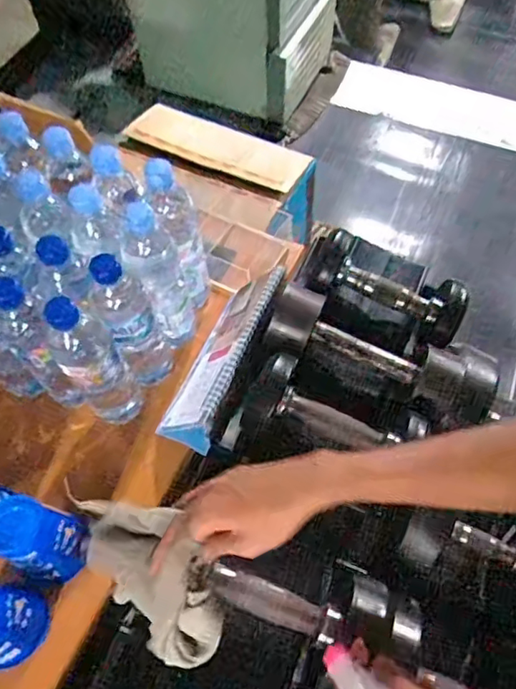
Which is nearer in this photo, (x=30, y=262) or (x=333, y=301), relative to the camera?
(x=30, y=262)

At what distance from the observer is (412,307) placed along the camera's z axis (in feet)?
2.423

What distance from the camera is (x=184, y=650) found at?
45.2cm

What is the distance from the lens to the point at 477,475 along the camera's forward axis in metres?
0.430

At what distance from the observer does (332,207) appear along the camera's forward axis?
209.8 centimetres

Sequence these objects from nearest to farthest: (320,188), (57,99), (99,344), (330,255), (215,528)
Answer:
(215,528) < (99,344) < (330,255) < (320,188) < (57,99)

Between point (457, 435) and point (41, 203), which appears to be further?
point (41, 203)

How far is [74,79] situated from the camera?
2.261 meters

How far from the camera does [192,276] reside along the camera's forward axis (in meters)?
0.790

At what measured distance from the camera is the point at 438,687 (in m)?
0.701

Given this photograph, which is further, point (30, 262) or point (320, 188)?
point (320, 188)

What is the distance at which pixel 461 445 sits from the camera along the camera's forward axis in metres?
0.443

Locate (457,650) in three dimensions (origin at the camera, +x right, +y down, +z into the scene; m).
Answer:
(0.272, 0.418, 0.718)

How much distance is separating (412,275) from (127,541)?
519mm

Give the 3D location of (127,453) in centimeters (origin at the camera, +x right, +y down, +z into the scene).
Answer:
(-17.1, 14.6, 75.3)

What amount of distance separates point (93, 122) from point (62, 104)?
0.404ft

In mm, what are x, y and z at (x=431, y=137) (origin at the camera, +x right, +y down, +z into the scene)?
(655, -773, 2098)

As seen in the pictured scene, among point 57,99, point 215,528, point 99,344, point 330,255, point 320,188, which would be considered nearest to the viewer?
point 215,528

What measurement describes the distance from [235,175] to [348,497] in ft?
2.492

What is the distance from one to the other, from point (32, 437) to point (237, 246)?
404 mm

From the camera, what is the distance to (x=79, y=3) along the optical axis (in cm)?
196.6

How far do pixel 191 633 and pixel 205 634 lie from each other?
0.44 inches

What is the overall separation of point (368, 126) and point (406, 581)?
1760 mm
